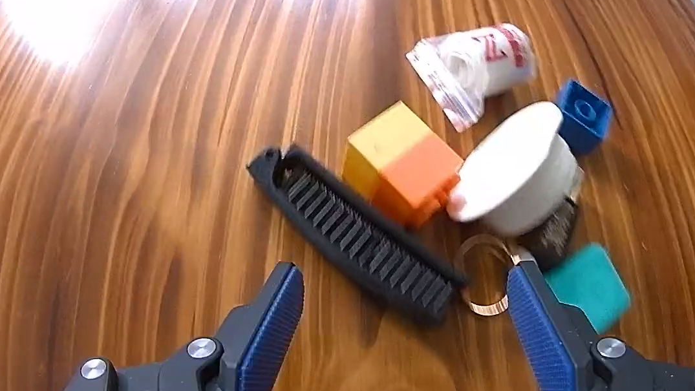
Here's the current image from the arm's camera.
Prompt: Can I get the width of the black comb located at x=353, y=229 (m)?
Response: The breadth of the black comb located at x=353, y=229 is about 0.028 meters.

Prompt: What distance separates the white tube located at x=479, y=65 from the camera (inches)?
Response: Seen from the camera, the white tube located at x=479, y=65 lies at a depth of 7.6 inches.

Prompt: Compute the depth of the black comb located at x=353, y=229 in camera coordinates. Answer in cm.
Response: Seen from the camera, the black comb located at x=353, y=229 lies at a depth of 15.5 centimeters.

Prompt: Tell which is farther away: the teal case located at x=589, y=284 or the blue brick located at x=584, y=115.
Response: Seen from the camera, of the teal case located at x=589, y=284 and the blue brick located at x=584, y=115 the further one is the blue brick.

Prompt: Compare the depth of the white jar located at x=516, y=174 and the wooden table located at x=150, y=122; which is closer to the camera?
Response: The nearer to the camera, of the white jar located at x=516, y=174 and the wooden table located at x=150, y=122, is the white jar.

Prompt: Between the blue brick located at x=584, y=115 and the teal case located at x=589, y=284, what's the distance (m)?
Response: The distance from the blue brick located at x=584, y=115 to the teal case located at x=589, y=284 is 0.102 meters.

